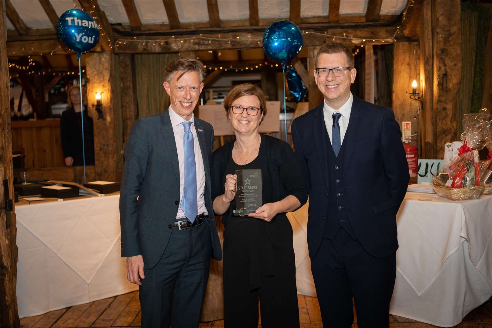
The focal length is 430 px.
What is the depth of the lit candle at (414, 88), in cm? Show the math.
Edge pixels: (414, 79), (414, 95)
Actual size ≈ 24.6 cm
Apparent size = 95 − 79 = 16 px
Distance from the camera = focal length × actual size / apparent size = 430 × 24.6 / 16 = 661.1 cm
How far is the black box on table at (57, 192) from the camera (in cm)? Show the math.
Edge pixels: (40, 190), (78, 193)
Actual size ≈ 32.2 cm
Apparent size = √((78 − 40)² + (193 − 190)²) = 38 px
Distance from the camera = focal length × actual size / apparent size = 430 × 32.2 / 38 = 364.4 cm
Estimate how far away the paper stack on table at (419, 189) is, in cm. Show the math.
Edge pixels: (407, 188), (434, 191)
Actual size ≈ 22.3 cm
Apparent size = √((434 − 407)² + (191 − 188)²) = 27 px
Distance from the camera = focal length × actual size / apparent size = 430 × 22.3 / 27 = 355.1 cm
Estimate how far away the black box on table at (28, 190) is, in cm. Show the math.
Edge pixels: (14, 190), (40, 188)
Actual size ≈ 23.5 cm
Apparent size = √((40 − 14)² + (190 − 188)²) = 26 px
Distance from the camera = focal length × actual size / apparent size = 430 × 23.5 / 26 = 388.7 cm
